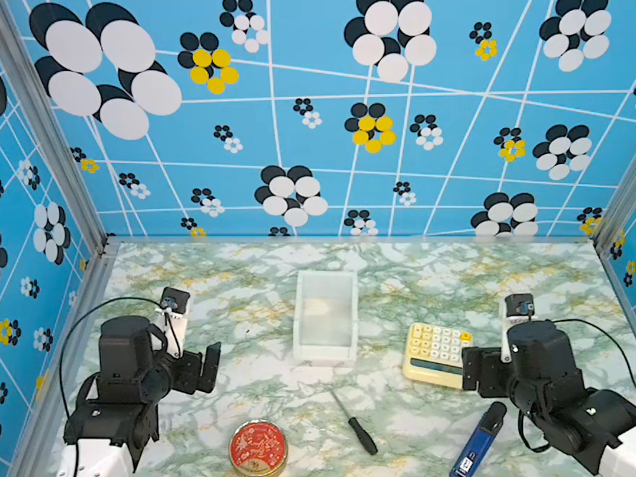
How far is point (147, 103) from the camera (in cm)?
101.0
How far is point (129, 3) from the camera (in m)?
0.867
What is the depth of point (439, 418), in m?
0.950
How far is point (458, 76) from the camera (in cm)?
97.2
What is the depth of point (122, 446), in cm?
54.7
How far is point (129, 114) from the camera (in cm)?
102.1
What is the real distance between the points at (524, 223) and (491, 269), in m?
0.168
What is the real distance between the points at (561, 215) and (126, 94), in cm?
96.8
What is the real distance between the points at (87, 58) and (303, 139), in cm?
41.7
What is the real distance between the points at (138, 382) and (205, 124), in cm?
61.5
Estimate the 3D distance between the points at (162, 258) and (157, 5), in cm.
51.9
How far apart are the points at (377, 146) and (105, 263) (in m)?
0.666
